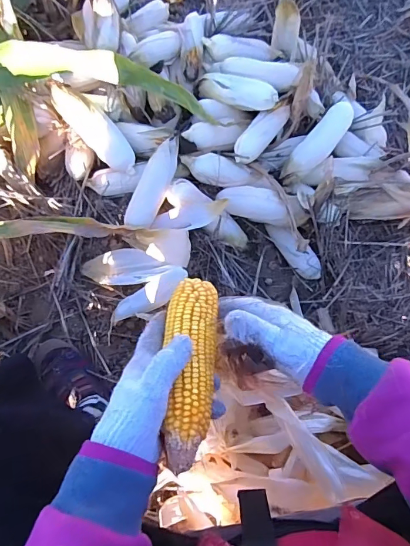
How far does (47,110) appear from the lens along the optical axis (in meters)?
0.865

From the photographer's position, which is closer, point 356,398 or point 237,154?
point 356,398

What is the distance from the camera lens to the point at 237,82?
2.872 feet

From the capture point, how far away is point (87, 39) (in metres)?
0.897

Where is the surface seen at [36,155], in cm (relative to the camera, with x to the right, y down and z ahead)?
(-34.7, -24.3, 84.1)

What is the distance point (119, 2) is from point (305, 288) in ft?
2.762

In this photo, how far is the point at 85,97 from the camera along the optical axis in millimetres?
837

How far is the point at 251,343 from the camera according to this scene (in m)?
0.397

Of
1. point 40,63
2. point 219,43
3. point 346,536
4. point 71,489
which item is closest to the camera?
point 71,489

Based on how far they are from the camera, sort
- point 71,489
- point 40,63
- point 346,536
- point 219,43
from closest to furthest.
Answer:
point 71,489
point 346,536
point 40,63
point 219,43

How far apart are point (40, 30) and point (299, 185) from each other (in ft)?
2.261

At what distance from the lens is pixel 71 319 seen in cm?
81.9

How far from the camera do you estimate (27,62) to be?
0.796m

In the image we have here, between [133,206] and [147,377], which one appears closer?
[147,377]

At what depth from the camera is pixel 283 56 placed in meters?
1.024

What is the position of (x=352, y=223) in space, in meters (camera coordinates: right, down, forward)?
(0.323, -0.108, 0.896)

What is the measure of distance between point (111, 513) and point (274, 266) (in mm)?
654

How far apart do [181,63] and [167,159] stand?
0.949 feet

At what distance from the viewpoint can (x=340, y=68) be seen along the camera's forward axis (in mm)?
1059

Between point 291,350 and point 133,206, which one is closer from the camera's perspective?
point 291,350

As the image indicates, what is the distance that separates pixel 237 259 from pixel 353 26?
0.750m

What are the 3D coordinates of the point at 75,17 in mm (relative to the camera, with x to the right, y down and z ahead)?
(-285, -563, 899)
